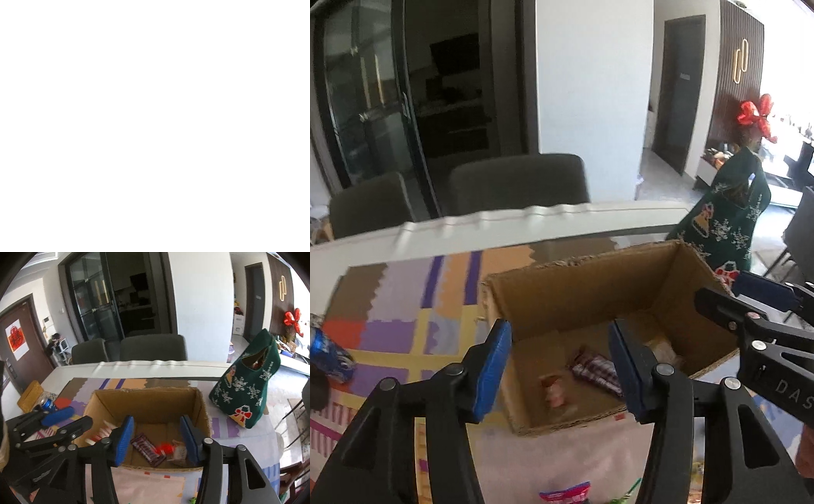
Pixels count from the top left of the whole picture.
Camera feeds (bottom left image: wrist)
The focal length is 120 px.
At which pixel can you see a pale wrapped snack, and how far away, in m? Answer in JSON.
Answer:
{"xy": [180, 452], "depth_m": 0.239}

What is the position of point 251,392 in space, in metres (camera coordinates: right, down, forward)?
(0.219, 0.015, 0.214)

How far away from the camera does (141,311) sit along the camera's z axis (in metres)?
2.74

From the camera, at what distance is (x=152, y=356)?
0.61 m

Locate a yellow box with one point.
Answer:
[31,395]

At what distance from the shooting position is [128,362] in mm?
617

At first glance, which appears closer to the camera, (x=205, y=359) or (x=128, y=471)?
(x=128, y=471)

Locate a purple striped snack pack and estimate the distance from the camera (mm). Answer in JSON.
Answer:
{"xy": [148, 449], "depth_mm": 262}

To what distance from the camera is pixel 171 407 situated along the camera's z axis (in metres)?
0.26

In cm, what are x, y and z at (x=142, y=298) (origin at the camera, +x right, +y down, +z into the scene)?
(-41.7, -246.1, 271.4)

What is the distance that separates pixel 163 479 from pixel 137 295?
12.312 ft

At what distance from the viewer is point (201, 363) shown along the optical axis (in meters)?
0.53

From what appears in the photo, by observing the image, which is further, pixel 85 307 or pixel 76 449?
pixel 85 307

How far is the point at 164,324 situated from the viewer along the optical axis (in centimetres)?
131.4

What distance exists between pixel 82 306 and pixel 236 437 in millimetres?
2078

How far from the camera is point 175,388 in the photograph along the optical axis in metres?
0.22

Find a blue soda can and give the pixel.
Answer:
(47, 404)

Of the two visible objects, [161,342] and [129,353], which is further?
[129,353]

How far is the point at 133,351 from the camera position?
618 mm

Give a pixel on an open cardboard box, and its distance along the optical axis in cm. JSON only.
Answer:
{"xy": [153, 403], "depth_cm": 25.6}

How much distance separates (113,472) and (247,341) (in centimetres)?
343.6

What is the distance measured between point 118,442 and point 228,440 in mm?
307

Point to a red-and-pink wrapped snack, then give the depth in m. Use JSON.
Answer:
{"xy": [164, 448], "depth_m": 0.258}
